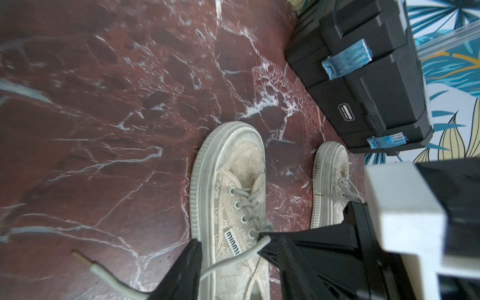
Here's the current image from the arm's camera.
Query: By how much, and which way, is the black toolbox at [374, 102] off to the side of the gripper?
[A] 297 millimetres right
[B] 297 millimetres left
Result: A
Query: From the end effector's own viewpoint, up or down to point at the marble?
[A] up
[B] down
Result: A
Query: Does the marble appear on the left or right relative to the tool tip?
[A] right
[B] left
Result: B
Query: How far in the gripper's pointing direction does the marble lie beyond the fingertips?
[A] 88 millimetres
[B] 202 millimetres
[C] 58 millimetres
[D] 134 millimetres
Result: D
